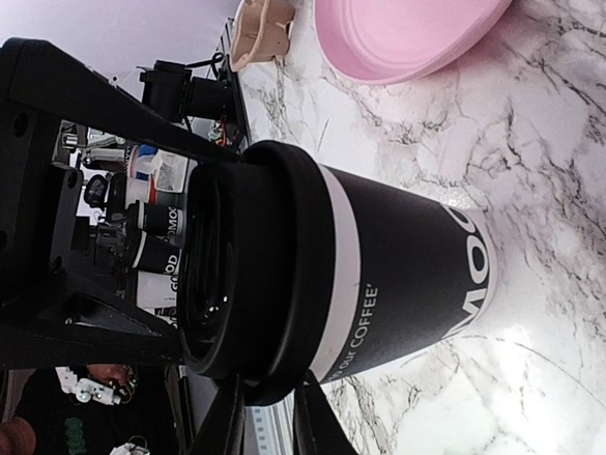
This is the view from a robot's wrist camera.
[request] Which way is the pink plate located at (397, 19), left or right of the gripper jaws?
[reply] right
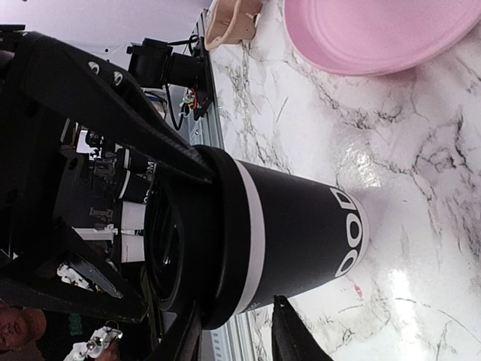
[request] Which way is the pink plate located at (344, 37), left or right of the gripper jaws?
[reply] right
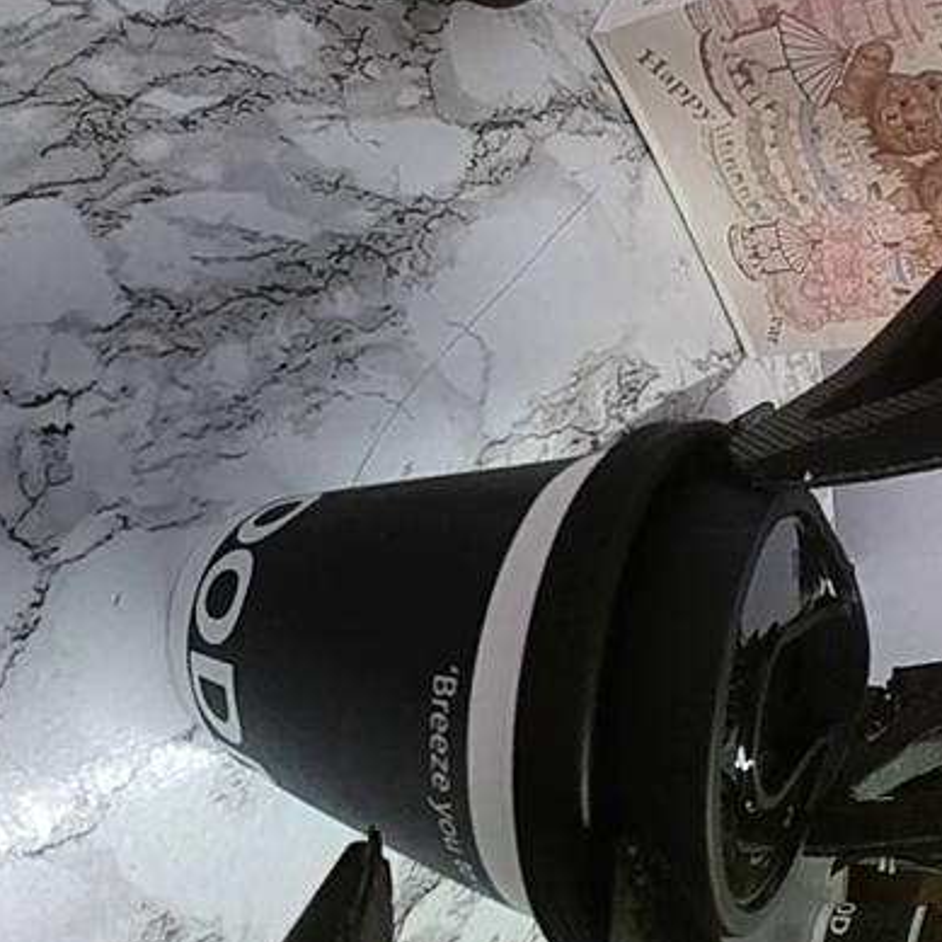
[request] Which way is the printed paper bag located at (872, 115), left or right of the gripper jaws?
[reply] right
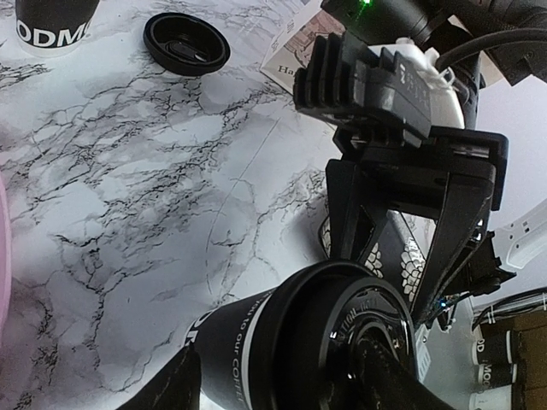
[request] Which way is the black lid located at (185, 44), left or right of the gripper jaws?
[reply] left
